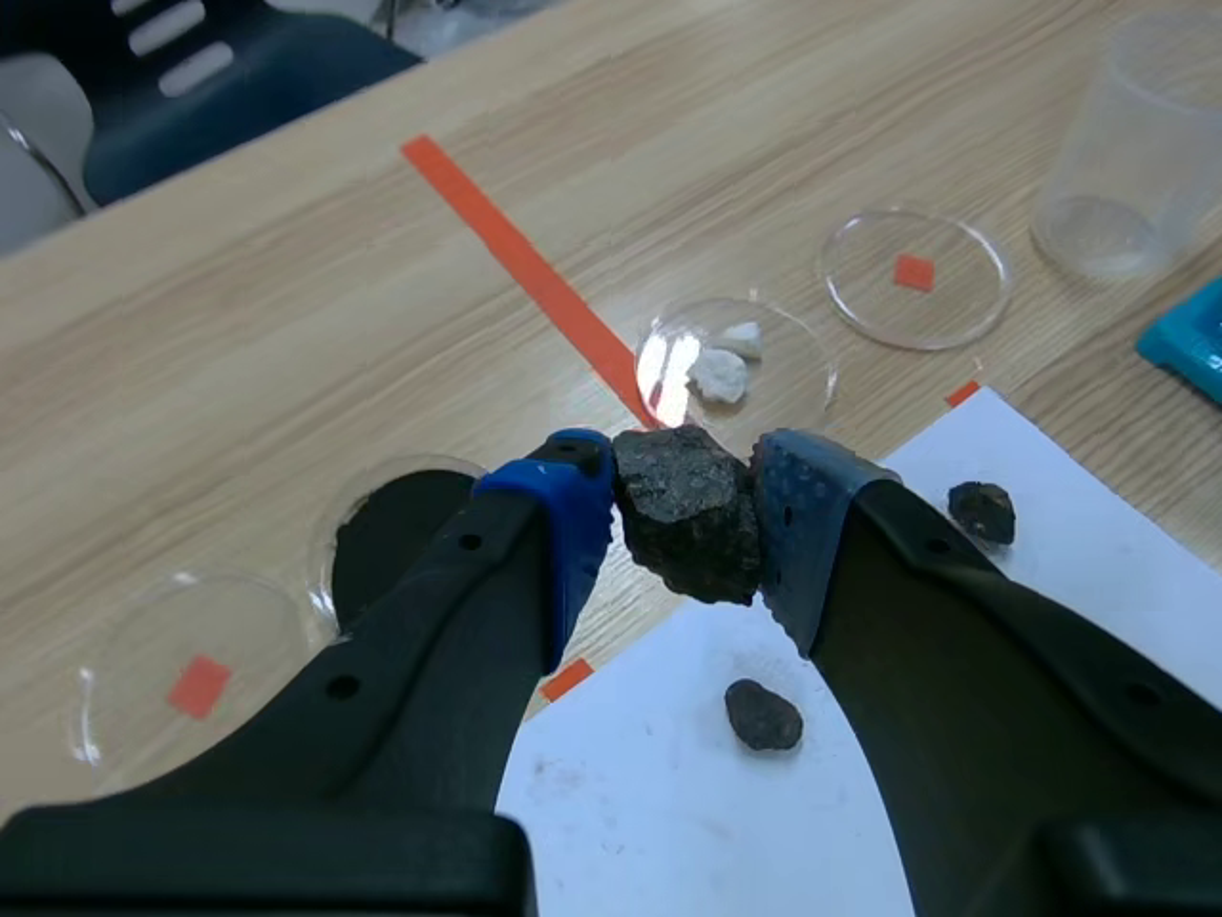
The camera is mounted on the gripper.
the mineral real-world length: 3.6 cm
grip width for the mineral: 2.5 cm
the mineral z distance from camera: 14.5 cm
